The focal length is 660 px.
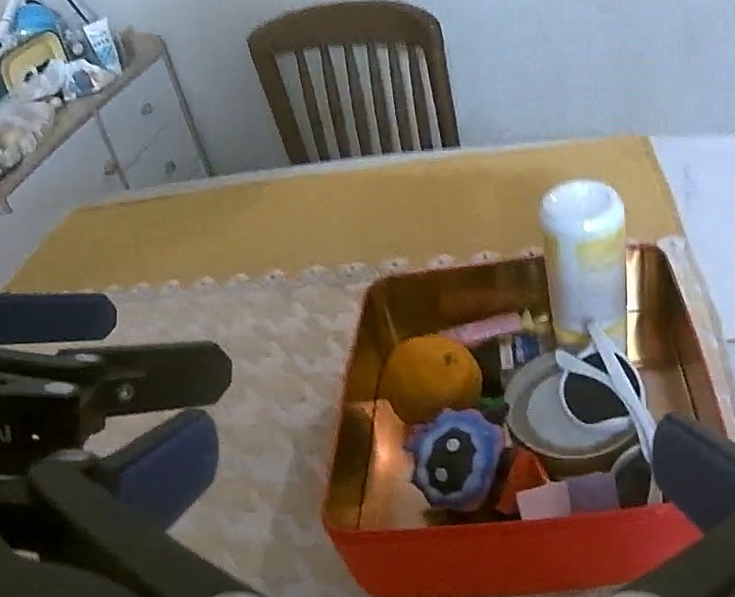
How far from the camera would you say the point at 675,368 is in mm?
363

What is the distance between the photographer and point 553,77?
1238 millimetres

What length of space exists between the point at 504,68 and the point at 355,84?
29.6 cm

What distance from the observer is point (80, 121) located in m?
1.071

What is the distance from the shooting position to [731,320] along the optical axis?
1.267 feet

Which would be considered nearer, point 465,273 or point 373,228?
point 465,273

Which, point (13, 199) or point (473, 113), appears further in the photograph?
point (473, 113)

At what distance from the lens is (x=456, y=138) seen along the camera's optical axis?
45.59 inches

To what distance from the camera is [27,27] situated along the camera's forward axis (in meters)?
1.193

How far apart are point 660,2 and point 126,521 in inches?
51.50

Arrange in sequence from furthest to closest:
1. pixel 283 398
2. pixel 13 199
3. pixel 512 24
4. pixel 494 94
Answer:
pixel 494 94
pixel 512 24
pixel 13 199
pixel 283 398

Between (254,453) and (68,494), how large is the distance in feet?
1.129

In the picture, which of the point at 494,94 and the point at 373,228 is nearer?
the point at 373,228

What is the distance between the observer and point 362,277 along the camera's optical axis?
524 millimetres

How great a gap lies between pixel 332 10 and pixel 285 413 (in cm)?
95.9

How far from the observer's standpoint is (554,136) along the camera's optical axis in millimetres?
1319

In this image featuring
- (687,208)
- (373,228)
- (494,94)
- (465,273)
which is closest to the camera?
(465,273)

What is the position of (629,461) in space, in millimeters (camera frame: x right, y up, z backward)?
(120, -77, -288)

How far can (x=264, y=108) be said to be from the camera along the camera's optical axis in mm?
1401

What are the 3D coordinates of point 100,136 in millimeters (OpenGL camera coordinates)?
(-488, 284, -1125)

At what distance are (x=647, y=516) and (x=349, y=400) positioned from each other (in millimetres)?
161

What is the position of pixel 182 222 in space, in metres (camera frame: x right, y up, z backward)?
(-0.194, 0.077, -0.682)
